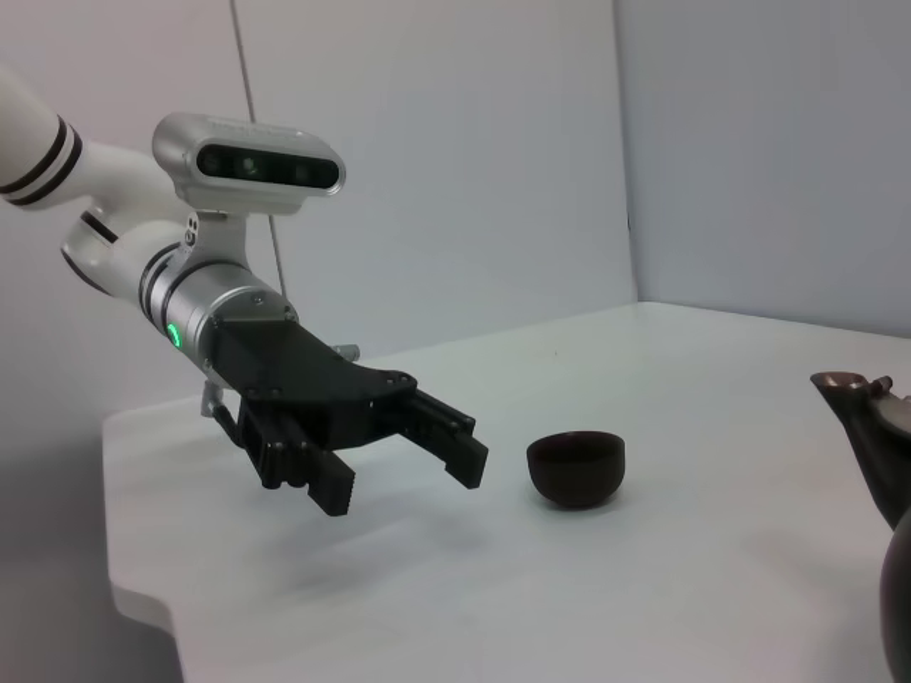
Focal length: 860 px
Does the teacup stretch wider than 0.9in? (Y/N)
Answer: Y
Can you tell how far the teacup is from the camera? [inches] Roughly is fine.
Answer: around 17in
